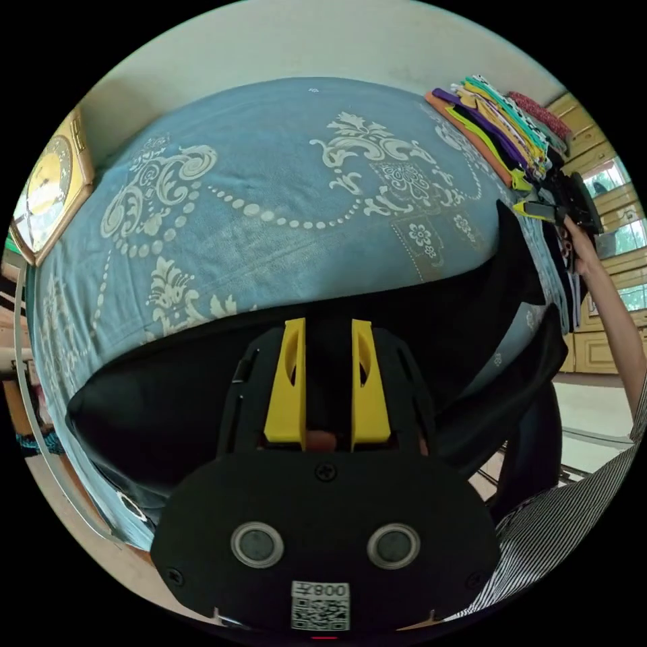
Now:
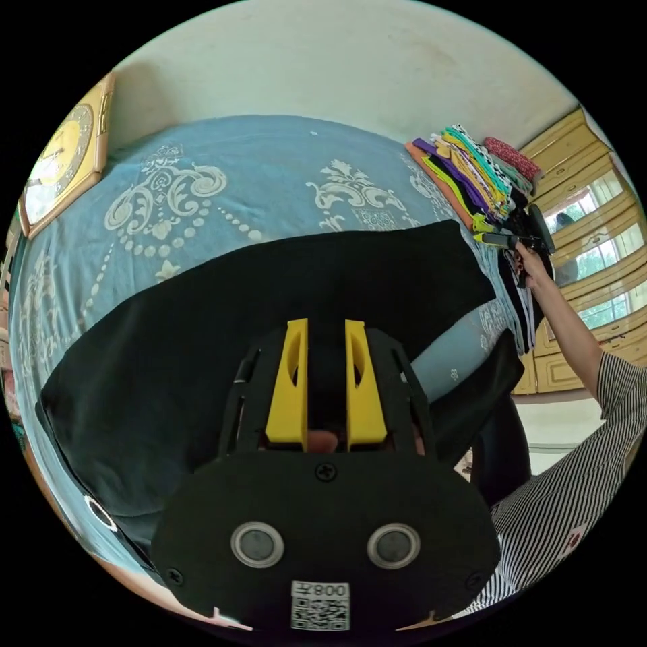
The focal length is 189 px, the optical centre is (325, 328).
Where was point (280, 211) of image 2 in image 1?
[280, 177]
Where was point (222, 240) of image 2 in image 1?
[215, 222]
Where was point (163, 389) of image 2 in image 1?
[169, 395]
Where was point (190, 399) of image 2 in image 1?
[195, 405]
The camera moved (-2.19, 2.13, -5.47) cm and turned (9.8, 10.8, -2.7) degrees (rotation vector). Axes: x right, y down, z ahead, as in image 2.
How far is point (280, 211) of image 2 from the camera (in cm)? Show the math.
Match in image 1: (280, 177)
Lens distortion: too large to triangulate
Depth ≈ 31.1 cm
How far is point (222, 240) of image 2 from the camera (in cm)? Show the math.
Match in image 1: (215, 222)
Lens distortion: too large to triangulate
Depth ≈ 26.2 cm
